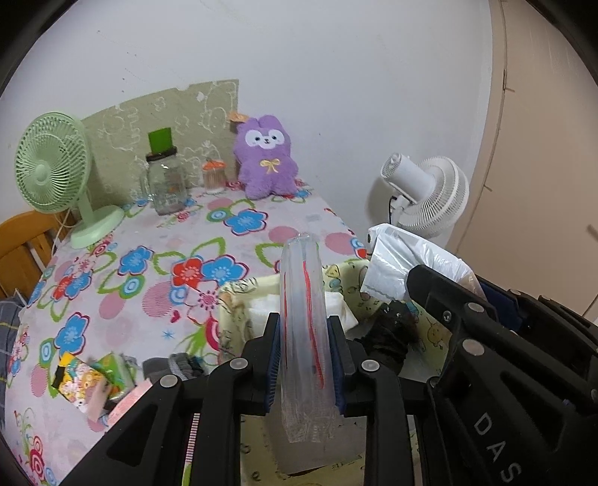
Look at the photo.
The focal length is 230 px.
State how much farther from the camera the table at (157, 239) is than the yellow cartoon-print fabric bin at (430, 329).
19.1 centimetres
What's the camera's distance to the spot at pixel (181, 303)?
26.7 centimetres
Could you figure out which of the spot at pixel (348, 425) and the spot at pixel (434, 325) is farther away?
the spot at pixel (434, 325)
